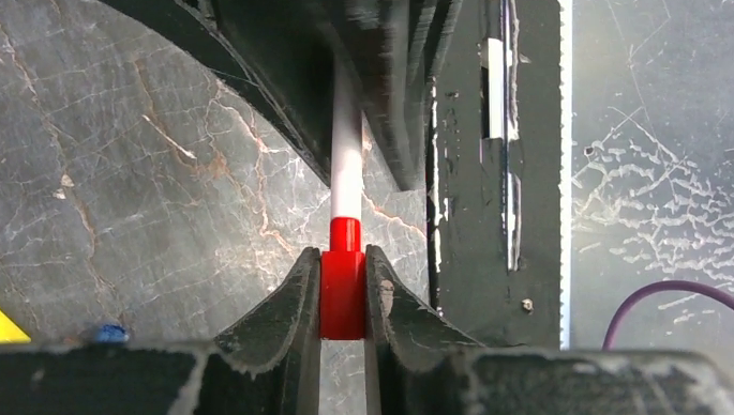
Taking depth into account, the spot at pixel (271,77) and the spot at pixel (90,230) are 16.6 cm apart.
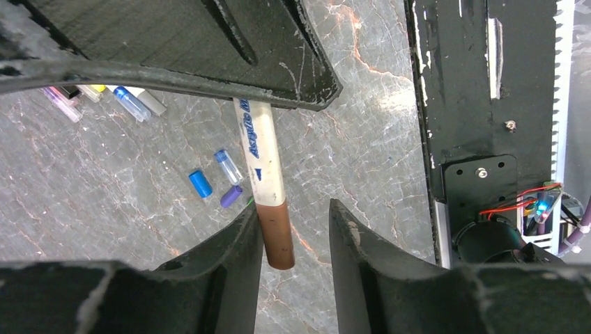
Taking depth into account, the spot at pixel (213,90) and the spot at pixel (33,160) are 43.1 cm apart.
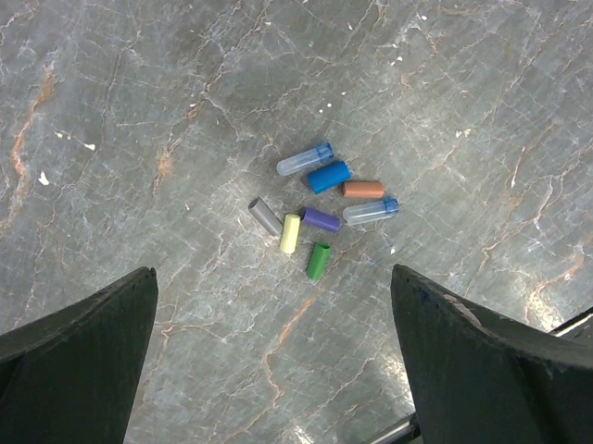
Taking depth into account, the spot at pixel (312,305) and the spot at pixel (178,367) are 13.8 cm apart.
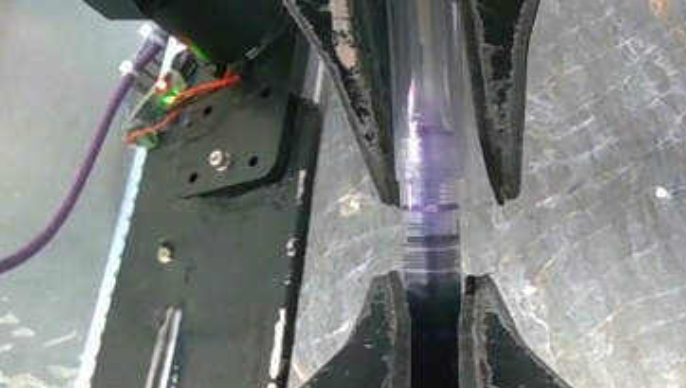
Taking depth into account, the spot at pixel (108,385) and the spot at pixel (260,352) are 9.1 cm apart.
